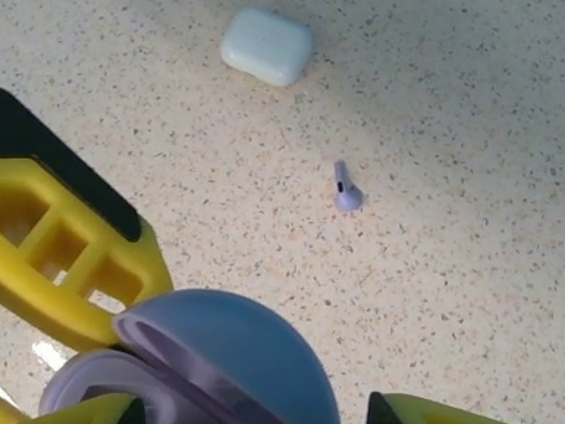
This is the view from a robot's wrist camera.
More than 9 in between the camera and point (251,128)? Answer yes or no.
Yes
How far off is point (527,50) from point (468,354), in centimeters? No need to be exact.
The distance is about 20 cm.
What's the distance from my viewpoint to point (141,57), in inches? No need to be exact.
Somewhere near 16 in.
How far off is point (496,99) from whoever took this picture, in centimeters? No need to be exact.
I'd estimate 38 cm.
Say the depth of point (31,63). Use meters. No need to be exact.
The depth is 0.42 m.
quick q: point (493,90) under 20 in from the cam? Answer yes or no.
Yes
